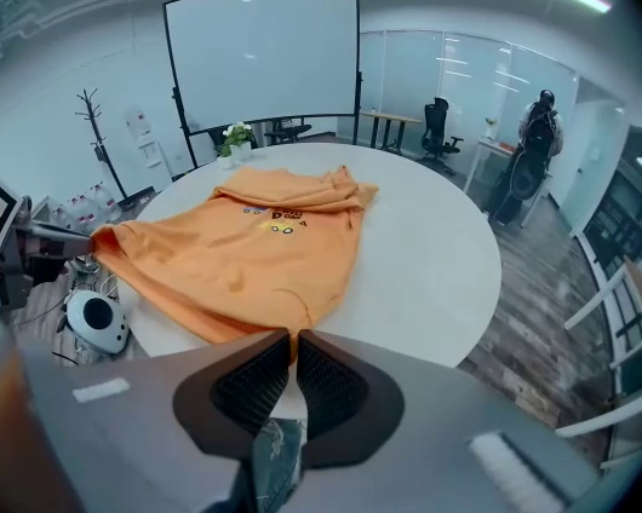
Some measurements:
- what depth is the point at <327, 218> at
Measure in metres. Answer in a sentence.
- The distance between the lens and the point at <327, 218> is 0.352 m.
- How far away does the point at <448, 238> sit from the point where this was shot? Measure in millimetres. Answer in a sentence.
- The range from the camera to the point at <448, 238> is 339 mm.
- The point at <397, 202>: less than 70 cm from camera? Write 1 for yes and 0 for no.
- 1
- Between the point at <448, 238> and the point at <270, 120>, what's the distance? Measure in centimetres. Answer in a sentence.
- In the real scene, the point at <448, 238> and the point at <270, 120> are separated by 122.8 cm, point to point.
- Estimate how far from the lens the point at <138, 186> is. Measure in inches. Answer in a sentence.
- The distance between the lens and the point at <138, 186> is 68.5 in.
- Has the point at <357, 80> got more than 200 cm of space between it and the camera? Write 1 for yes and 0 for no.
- 0
